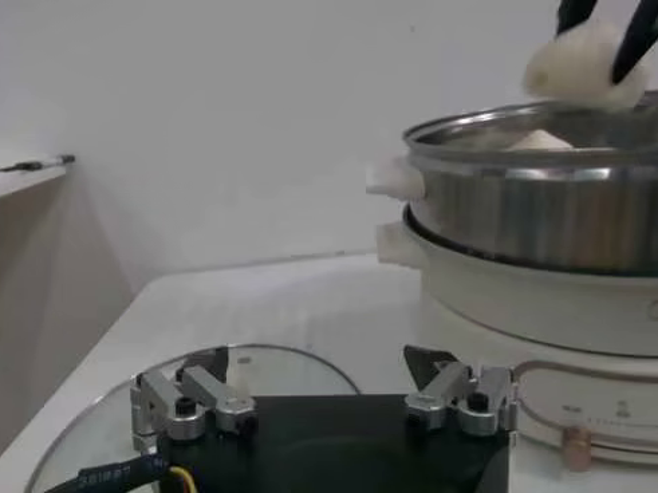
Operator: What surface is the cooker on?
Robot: A white tabletop
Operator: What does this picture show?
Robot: A black gripper holds a pale, bun-like item above a metal steamer pot on a cream electric cooker, with a clear round lid lying on the white table.
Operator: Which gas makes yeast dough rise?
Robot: Carbon dioxide released by the yeast makes the dough rise.
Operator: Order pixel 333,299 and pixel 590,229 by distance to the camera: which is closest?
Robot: pixel 590,229
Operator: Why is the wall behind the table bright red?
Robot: The wall isn't red; it is a plain whitish colour.
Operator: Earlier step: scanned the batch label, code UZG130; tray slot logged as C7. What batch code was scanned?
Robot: The batch code scanned was UZG130.
